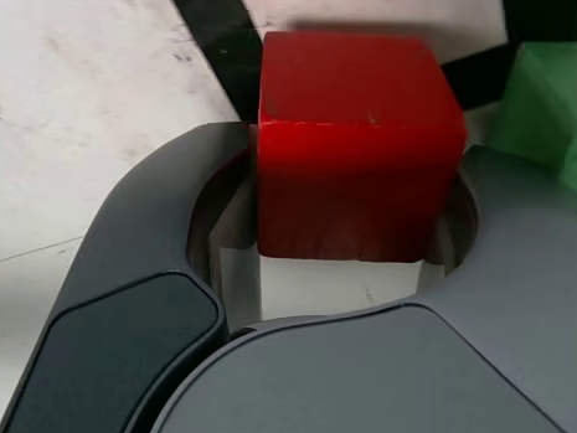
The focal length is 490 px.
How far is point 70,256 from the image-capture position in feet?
0.662

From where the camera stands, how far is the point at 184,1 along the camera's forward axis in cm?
12.2

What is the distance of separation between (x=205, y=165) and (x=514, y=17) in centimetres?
8.9

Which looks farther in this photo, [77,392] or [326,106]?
[326,106]

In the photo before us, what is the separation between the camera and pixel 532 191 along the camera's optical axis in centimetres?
8.9

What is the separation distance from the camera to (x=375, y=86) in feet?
0.325

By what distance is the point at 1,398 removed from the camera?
314 mm

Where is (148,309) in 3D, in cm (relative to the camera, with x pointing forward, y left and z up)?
(7.0, 2.0, -1.4)

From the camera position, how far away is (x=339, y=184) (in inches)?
3.84

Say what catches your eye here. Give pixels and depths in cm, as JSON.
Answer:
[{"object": "red cube", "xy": [359, 147], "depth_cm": 9.1}]

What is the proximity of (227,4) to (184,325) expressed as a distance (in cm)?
8.9

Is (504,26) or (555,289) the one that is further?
(504,26)

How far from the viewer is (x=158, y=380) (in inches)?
2.44

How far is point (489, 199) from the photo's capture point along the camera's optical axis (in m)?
0.087

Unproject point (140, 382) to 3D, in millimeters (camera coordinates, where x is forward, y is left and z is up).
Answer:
(62, 19, -21)

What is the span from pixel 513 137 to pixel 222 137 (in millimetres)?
75

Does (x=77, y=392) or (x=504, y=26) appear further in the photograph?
(x=504, y=26)
